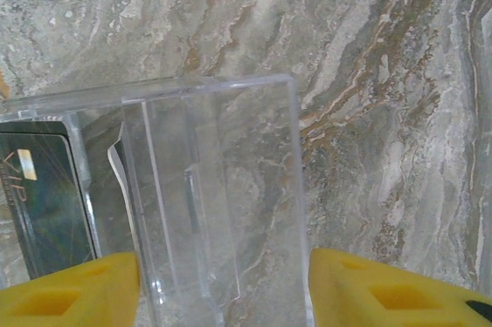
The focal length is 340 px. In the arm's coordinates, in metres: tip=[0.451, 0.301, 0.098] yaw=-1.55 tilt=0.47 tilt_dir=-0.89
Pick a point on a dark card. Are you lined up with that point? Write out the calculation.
Dark card: at (36, 162)
Spot straight below the gripper: (163, 188)
Offset right in the image ≈ -0.048 m
Offset up in the image ≈ 0.025 m
Image right, in the arm's axes = (cos(yaw), sin(yaw)) = (cos(-1.55), sin(-1.55)) = (0.021, -1.000)
Image up, in the arm's axes = (-sin(yaw), cos(yaw)) = (1.000, 0.021)
Move = offset right × image right + offset up × image up = -0.048 × (0.021, -1.000) + 0.025 × (1.000, 0.021) = (0.024, 0.049) m
New position = tip + move = (0.451, 0.301) + (0.024, 0.049) = (0.475, 0.350) m
Length of the move = √(0.024² + 0.049²) = 0.055 m
Lined up (within 0.02 m)? 0.055 ≥ 0.02, so no
